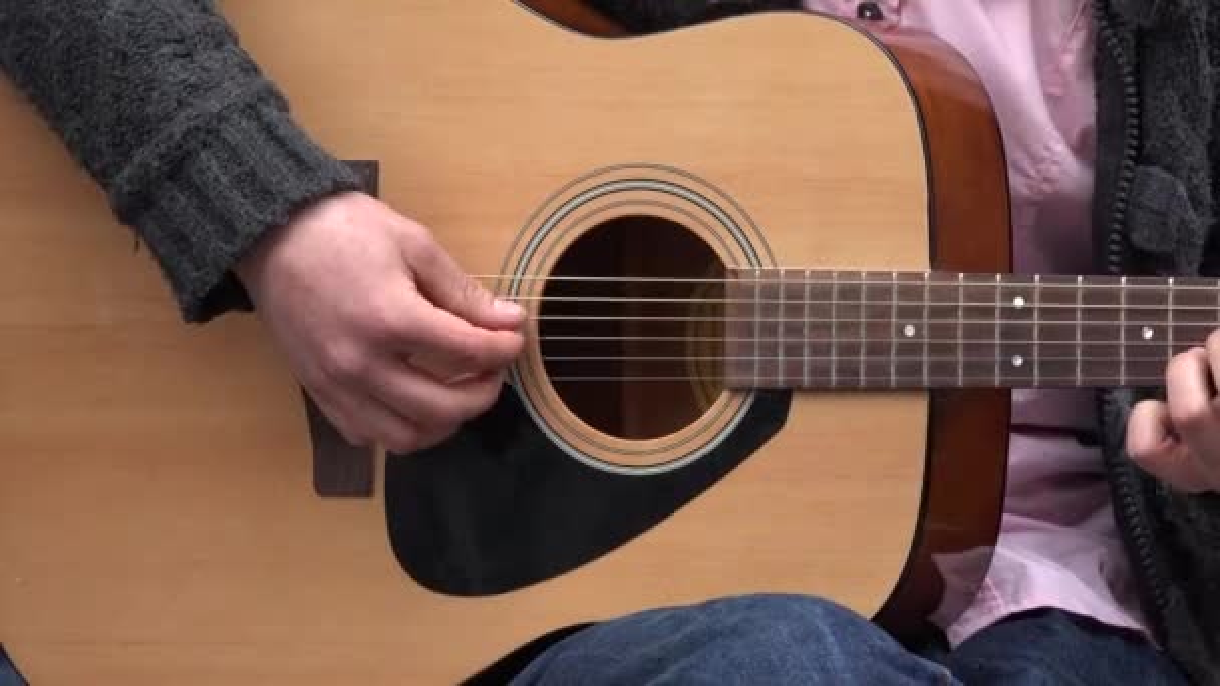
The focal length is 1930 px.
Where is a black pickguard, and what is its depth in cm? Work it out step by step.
Location: (534, 502)
Endpoints: (390, 530), (783, 422)
Size in pixels = √((783 − 390)² + (530 − 422)²) = 408 px
Physical size ≈ 20.3 cm
Distance from the camera = focal length × physical size / size in pixels = 1930 × 20.3 / 408 = 96.0 cm
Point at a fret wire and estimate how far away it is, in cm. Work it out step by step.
Location: (757, 323)
Endpoints: (757, 273), (757, 384)
Size in pixels = 384 − 273 = 111 px
Physical size ≈ 5.5 cm
Distance from the camera = focal length × physical size / size in pixels = 1930 × 5.5 / 111 = 95.6 cm
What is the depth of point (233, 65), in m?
0.910
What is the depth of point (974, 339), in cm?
97.0
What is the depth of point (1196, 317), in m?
0.977
